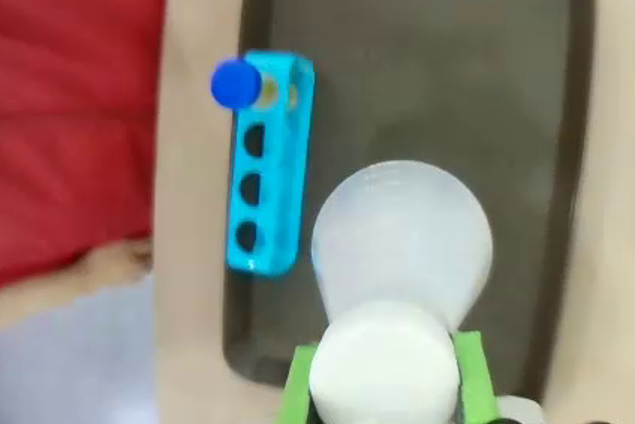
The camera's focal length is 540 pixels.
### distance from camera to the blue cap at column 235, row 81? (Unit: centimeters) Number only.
35.0

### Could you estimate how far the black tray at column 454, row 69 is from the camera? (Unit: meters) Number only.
0.420

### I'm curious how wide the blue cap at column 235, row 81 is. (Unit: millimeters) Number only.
34

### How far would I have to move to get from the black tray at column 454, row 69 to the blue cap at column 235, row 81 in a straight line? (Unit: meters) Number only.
0.179

